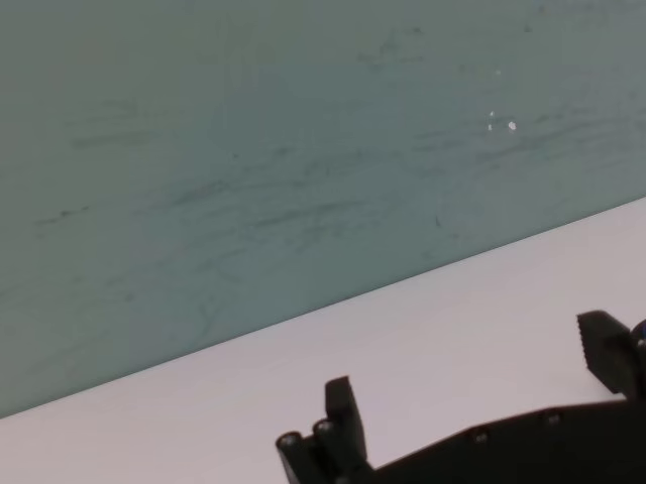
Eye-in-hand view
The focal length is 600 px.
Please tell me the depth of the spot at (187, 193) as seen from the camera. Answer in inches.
22.1in.
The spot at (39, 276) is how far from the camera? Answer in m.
0.537m.
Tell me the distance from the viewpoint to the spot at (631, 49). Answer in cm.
68.3cm.
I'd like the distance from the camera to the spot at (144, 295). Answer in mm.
568mm.
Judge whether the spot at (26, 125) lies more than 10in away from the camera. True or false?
True.
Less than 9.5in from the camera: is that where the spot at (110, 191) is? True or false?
False.
